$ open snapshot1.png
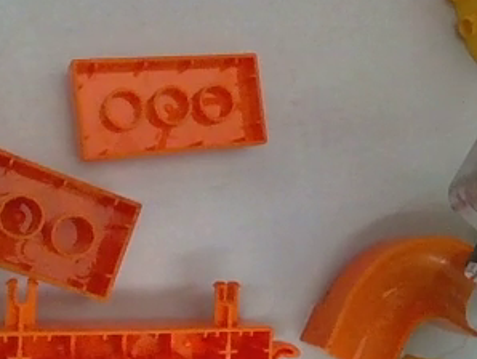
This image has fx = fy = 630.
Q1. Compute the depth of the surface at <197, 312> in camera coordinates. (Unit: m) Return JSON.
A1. {"answer_m": 0.220}

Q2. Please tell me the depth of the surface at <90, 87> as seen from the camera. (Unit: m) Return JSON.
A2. {"answer_m": 0.203}

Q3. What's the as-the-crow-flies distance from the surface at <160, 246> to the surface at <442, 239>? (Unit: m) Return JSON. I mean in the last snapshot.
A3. {"answer_m": 0.109}

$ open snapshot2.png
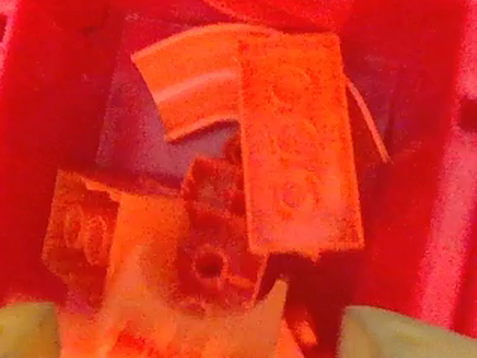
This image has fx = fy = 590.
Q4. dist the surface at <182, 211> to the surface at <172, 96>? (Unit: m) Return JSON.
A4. {"answer_m": 0.050}

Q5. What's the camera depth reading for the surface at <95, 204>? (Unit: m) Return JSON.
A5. {"answer_m": 0.166}

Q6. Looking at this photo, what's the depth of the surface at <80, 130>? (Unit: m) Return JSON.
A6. {"answer_m": 0.187}

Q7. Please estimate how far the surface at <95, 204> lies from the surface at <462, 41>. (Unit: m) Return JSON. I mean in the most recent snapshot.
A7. {"answer_m": 0.103}

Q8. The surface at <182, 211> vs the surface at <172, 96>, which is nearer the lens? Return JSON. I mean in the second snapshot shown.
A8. {"answer": "surface at <182, 211>"}

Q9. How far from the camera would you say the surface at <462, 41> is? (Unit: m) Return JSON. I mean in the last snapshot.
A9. {"answer_m": 0.127}

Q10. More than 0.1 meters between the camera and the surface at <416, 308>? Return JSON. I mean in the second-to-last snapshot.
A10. {"answer": true}

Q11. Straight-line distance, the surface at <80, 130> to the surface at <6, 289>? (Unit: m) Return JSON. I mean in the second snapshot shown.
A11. {"answer_m": 0.054}

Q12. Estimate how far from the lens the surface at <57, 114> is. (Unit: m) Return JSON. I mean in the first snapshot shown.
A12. {"answer_m": 0.206}

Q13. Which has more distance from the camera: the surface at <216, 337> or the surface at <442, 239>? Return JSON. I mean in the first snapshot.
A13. {"answer": "surface at <442, 239>"}

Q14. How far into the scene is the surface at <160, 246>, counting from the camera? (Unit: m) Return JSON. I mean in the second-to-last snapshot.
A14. {"answer_m": 0.217}

